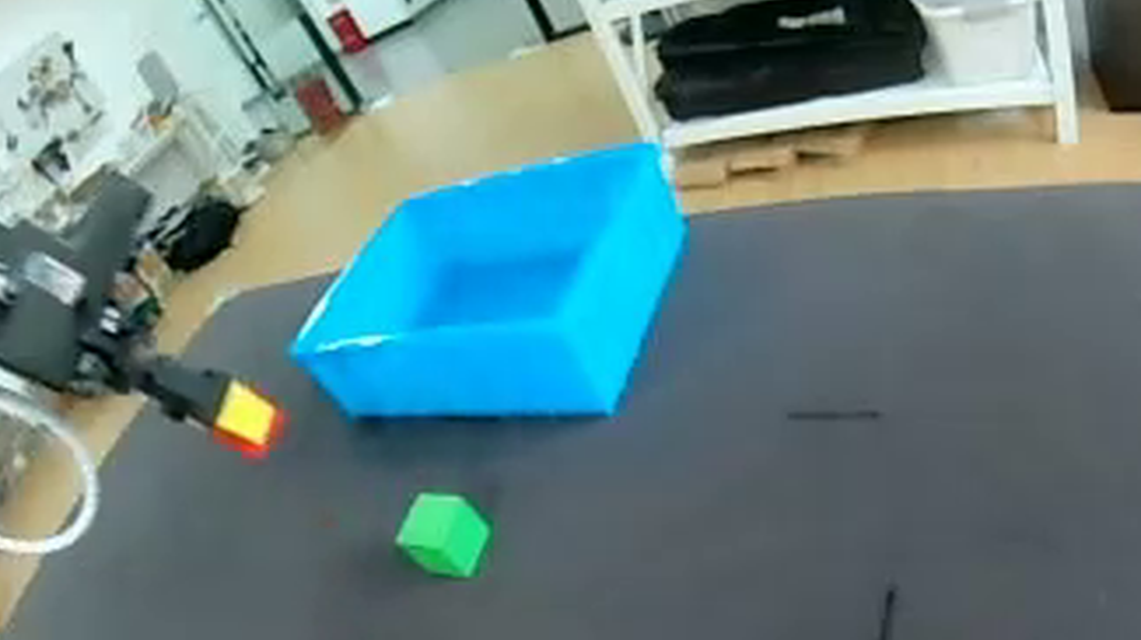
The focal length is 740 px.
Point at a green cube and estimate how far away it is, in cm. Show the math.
Pixel: (439, 529)
Edges: (404, 514), (486, 555)
Size in pixels = sqrt((486 - 404)^2 + (555 - 514)^2) = 92 px
Actual size ≈ 4.7 cm
Depth = focal length * actual size / size in pixels = 740 * 4.7 / 92 = 37.8 cm
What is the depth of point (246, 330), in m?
0.703
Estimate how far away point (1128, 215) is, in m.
0.352
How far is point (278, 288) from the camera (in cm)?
74.0
